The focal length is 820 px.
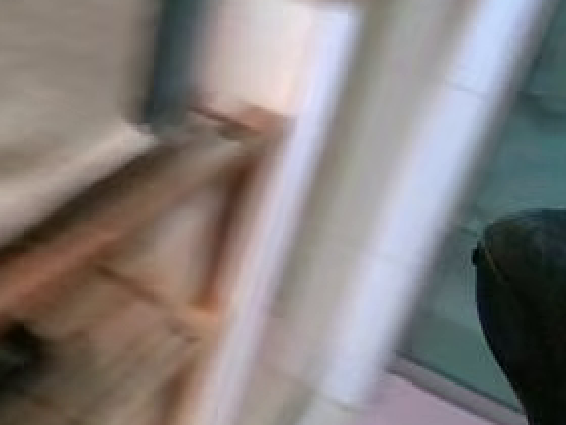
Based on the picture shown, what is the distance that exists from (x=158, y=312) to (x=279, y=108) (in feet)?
0.692

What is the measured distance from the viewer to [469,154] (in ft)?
3.677

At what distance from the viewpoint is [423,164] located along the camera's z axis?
1.137m

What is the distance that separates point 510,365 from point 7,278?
307 millimetres

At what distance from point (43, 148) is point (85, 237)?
75mm

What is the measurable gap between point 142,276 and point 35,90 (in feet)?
1.339

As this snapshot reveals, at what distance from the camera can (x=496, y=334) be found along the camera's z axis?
0.101 m

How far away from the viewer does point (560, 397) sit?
8.9 cm

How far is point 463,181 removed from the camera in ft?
3.756

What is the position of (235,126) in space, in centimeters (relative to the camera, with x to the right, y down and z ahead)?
(-3.8, -6.5, 61.3)

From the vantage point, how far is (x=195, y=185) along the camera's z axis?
0.524m

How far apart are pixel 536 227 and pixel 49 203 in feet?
0.992

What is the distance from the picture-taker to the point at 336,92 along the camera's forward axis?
0.639 m

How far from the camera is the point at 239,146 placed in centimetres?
58.8

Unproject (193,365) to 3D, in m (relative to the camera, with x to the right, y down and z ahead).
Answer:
(-0.084, 0.139, 0.740)

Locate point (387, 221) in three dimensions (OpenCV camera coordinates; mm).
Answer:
(142, 12, 1179)

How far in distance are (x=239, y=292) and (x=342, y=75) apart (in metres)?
0.211

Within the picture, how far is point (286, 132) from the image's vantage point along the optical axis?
25.43 inches

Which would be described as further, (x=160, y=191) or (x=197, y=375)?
(x=197, y=375)
